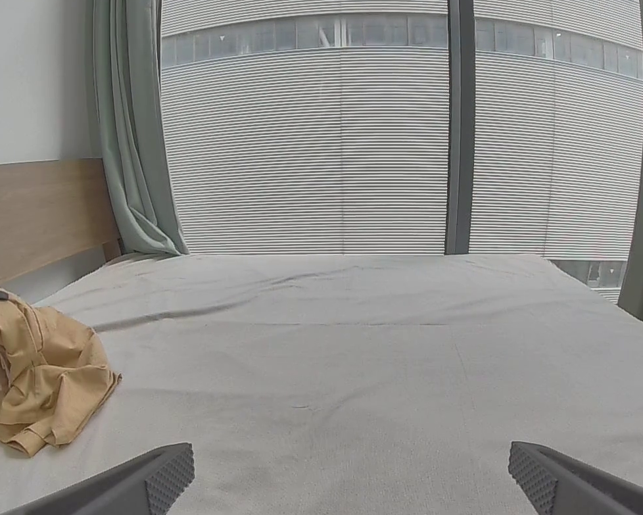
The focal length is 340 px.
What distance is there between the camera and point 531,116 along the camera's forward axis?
1271 millimetres

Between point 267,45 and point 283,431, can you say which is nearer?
point 283,431

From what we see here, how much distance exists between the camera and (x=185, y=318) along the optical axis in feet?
2.848

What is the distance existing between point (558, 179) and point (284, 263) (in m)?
1.273

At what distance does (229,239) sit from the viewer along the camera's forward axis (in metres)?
1.583

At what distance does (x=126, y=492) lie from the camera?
6.4 centimetres

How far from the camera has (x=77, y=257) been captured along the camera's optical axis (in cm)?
137.8

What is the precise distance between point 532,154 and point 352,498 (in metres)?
1.509

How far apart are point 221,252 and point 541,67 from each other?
5.563 feet

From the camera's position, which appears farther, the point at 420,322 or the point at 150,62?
the point at 150,62

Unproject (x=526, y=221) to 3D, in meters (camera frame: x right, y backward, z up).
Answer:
(0.921, -1.379, 0.173)

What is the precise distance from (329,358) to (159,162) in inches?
48.66

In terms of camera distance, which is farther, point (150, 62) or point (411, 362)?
point (150, 62)

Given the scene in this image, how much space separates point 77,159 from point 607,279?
2.557 meters

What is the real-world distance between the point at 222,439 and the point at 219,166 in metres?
1.300

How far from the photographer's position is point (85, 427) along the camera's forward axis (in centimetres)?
46.2

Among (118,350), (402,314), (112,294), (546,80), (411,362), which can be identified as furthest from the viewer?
(546,80)

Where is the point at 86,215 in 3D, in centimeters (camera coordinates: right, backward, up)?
(-103.8, -134.6, 19.3)

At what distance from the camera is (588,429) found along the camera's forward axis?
37.9 centimetres

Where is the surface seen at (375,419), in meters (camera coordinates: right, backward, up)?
(0.079, -0.474, -0.243)

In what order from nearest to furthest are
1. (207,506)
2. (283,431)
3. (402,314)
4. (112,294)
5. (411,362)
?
(207,506), (283,431), (411,362), (402,314), (112,294)

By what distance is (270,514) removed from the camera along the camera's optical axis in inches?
12.93

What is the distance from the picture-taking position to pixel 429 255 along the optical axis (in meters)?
1.402
